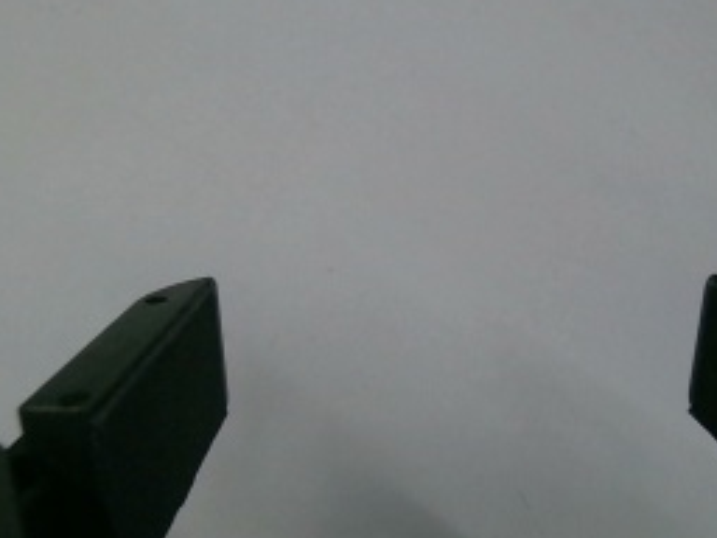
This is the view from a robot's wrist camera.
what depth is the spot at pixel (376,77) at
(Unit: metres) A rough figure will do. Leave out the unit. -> 0.23
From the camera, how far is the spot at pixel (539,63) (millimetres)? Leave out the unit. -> 252
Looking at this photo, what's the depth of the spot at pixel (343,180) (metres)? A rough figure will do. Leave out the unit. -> 0.19
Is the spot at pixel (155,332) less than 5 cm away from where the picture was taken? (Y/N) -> N.
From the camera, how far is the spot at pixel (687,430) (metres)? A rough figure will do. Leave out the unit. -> 0.16
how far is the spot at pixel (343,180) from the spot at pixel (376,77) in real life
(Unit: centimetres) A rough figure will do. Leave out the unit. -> 6
